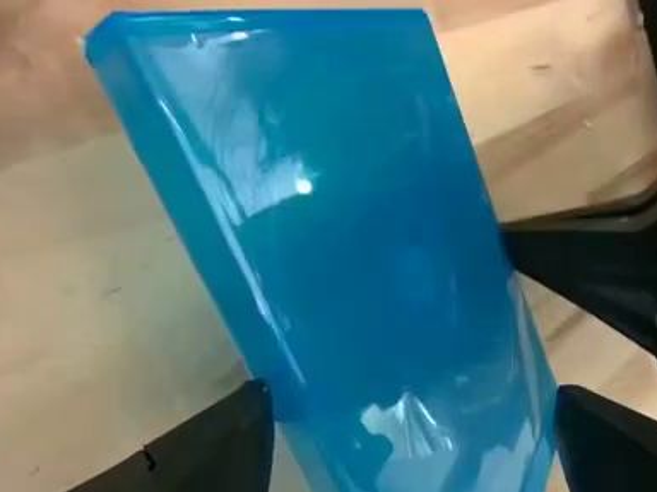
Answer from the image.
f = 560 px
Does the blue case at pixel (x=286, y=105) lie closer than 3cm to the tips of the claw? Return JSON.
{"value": false}

